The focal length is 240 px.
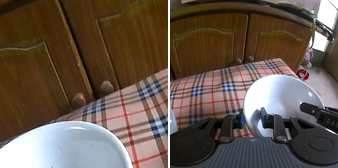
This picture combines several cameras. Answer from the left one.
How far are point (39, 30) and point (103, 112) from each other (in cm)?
19.9

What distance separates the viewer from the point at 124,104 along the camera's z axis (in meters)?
0.390

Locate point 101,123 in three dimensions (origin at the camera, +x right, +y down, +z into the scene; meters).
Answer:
(0.026, 0.059, 0.363)

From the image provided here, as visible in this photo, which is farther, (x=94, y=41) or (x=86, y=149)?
(x=94, y=41)

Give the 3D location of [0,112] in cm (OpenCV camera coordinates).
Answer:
(-19.1, 5.8, 52.9)

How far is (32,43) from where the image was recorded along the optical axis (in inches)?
18.06

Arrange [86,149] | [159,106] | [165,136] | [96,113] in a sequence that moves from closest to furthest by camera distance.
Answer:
[86,149] < [165,136] < [159,106] < [96,113]

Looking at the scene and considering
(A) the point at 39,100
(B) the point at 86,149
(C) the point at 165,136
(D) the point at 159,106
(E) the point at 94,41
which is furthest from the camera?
(A) the point at 39,100

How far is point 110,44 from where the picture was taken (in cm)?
45.2

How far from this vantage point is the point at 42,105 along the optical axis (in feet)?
1.690

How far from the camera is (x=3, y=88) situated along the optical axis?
50.3 cm

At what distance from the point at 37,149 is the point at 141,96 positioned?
24.1 cm

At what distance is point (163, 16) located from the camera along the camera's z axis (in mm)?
419

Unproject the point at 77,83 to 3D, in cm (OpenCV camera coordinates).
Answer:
(-1.3, -0.2, 48.6)

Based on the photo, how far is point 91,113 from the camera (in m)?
0.399

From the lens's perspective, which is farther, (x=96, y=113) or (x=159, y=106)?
(x=96, y=113)

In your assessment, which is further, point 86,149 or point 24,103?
point 24,103

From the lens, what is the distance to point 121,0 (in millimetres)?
414

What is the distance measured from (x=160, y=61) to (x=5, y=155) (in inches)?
14.11

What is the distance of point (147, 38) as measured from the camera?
1.446 ft

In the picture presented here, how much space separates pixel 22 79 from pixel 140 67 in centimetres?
24.0

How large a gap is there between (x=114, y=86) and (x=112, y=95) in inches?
2.26

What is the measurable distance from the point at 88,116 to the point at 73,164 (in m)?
0.206
